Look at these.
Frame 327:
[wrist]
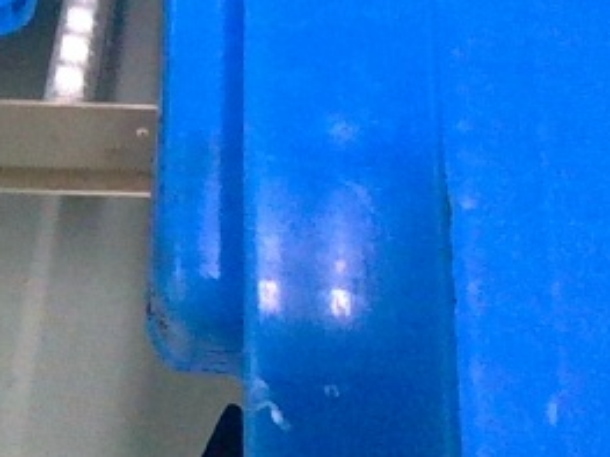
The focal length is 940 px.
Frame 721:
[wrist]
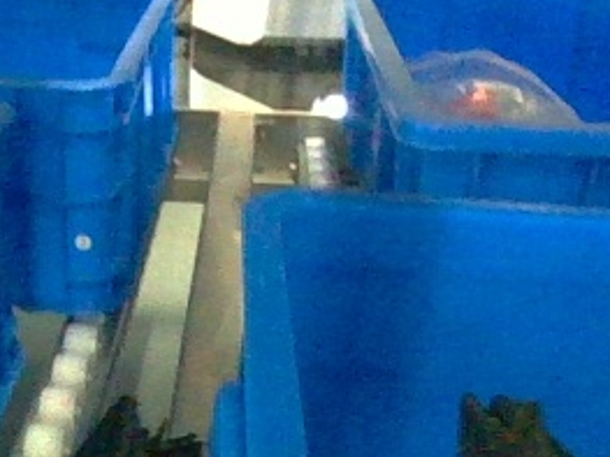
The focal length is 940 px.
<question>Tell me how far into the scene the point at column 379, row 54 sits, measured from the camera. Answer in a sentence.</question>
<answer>That's 25.7 inches.</answer>
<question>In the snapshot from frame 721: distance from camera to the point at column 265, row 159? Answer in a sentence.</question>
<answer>The point at column 265, row 159 sits about 36.5 inches away.</answer>
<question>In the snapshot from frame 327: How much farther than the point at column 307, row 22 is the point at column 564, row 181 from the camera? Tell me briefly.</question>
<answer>Estimated 6.7 inches.</answer>
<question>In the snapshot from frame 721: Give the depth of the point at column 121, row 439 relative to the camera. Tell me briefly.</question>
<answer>Around 3.5 inches.</answer>
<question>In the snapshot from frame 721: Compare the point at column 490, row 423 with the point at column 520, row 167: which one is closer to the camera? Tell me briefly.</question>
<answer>the point at column 490, row 423</answer>
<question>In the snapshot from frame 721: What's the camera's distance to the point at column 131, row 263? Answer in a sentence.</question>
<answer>That's 25.5 inches.</answer>
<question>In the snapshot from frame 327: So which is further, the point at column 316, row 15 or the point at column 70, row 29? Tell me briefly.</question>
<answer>Looks like the point at column 70, row 29.</answer>
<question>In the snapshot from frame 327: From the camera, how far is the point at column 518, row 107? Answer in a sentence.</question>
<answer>The point at column 518, row 107 sits about 9.9 inches away.</answer>
